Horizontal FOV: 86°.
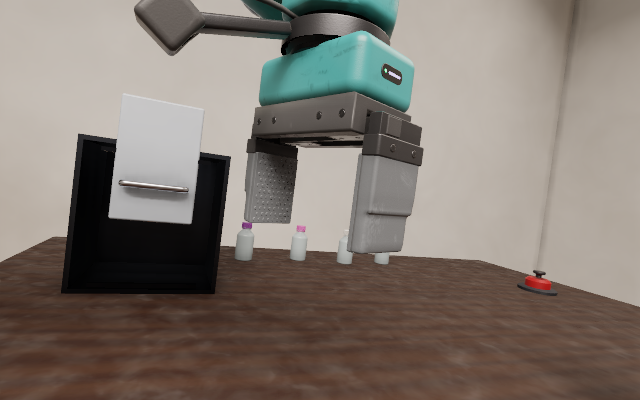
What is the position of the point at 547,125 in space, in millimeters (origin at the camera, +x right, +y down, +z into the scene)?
(1476, -483, 2225)

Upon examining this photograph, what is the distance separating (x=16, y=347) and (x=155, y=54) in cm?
128.0

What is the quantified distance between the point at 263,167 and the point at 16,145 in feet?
4.747

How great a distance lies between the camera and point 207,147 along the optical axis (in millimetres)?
1471

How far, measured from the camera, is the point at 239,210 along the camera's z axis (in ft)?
5.050

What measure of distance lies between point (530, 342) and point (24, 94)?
1684 millimetres

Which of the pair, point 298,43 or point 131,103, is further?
point 131,103

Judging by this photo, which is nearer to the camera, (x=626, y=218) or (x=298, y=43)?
(x=298, y=43)

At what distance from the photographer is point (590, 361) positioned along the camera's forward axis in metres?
0.551

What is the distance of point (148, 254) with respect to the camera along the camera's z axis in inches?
30.25

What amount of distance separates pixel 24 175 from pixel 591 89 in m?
2.911

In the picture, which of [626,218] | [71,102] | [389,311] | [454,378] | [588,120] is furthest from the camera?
[588,120]

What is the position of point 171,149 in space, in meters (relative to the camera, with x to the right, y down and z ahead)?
(-0.256, -0.087, 0.592)

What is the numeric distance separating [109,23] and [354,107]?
153.6cm

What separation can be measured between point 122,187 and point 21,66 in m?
1.084

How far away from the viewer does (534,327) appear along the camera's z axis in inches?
27.06

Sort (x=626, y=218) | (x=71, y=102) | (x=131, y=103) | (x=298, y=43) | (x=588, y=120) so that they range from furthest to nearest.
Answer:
(x=588, y=120)
(x=626, y=218)
(x=71, y=102)
(x=131, y=103)
(x=298, y=43)

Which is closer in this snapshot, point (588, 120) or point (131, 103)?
point (131, 103)

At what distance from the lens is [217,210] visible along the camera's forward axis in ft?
2.240

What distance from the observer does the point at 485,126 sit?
6.670 ft

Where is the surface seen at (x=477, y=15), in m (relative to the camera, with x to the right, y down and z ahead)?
(0.897, -1.051, 1.953)

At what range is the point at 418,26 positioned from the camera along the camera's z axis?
181.5 cm

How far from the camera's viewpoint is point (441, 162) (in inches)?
76.10
